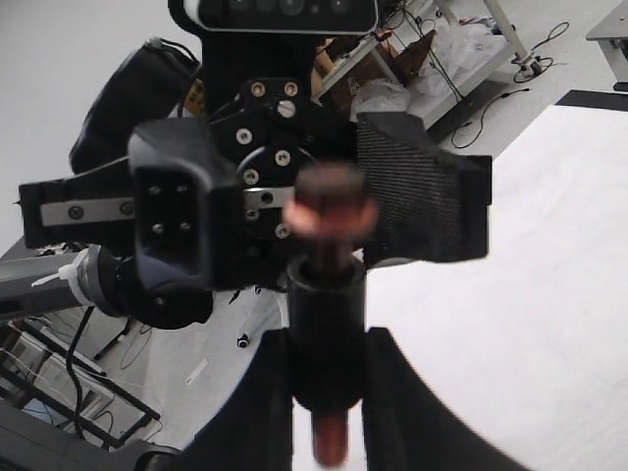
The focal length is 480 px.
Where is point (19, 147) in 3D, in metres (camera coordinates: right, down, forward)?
(-2.080, -0.463, 3.372)

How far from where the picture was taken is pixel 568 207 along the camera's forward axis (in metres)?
0.54

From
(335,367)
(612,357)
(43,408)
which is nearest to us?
(335,367)

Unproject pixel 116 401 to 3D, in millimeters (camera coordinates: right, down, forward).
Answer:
(-1218, 1117, 2915)

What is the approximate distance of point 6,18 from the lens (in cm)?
317.0

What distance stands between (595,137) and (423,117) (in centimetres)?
182.5

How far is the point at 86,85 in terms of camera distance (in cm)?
340.5

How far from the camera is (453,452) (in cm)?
6.8

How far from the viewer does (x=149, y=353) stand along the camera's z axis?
10.710ft

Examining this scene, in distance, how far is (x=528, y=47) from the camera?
101.69 inches

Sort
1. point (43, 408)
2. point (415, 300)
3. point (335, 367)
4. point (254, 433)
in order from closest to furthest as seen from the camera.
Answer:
point (254, 433), point (335, 367), point (415, 300), point (43, 408)

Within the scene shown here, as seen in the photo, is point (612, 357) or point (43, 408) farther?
point (43, 408)

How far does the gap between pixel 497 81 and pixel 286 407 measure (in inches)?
107.42

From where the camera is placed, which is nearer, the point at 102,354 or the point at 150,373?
the point at 150,373

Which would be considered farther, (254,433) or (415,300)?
(415,300)

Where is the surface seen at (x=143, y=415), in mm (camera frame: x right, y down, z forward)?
(-911, 1037, 2519)

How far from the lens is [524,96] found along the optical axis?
89.04 inches

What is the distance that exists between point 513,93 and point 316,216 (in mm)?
2509

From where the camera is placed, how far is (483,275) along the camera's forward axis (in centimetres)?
55.8

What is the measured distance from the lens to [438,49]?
257.8 centimetres

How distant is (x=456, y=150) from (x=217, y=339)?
162.3 centimetres

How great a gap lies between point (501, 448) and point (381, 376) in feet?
1.22

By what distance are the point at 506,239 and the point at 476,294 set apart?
80 mm
